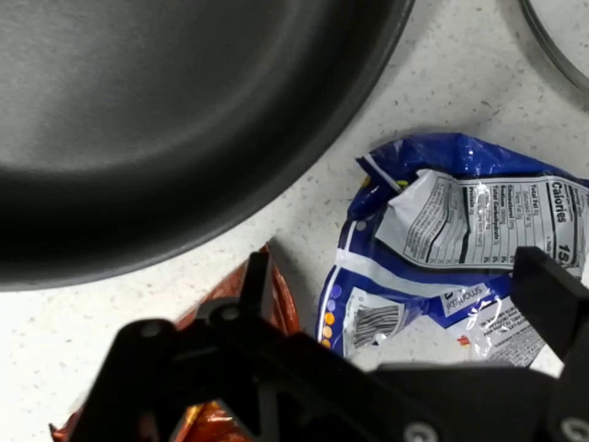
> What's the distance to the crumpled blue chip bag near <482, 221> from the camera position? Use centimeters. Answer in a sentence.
From the lens, the crumpled blue chip bag near <482, 221> is about 21.0 cm away.
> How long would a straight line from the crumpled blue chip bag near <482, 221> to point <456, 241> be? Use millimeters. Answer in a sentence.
The vector from the crumpled blue chip bag near <482, 221> to point <456, 241> has a length of 17 mm.
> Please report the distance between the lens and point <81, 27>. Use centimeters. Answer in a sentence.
In camera coordinates, point <81, 27> has a depth of 18.3 cm.
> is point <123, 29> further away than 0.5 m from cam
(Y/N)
N
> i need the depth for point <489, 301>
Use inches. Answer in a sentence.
In this image, the depth of point <489, 301> is roughly 8.2 in.
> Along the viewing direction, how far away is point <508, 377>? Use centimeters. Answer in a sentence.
Seen from the camera, point <508, 377> lies at a depth of 8.7 cm.
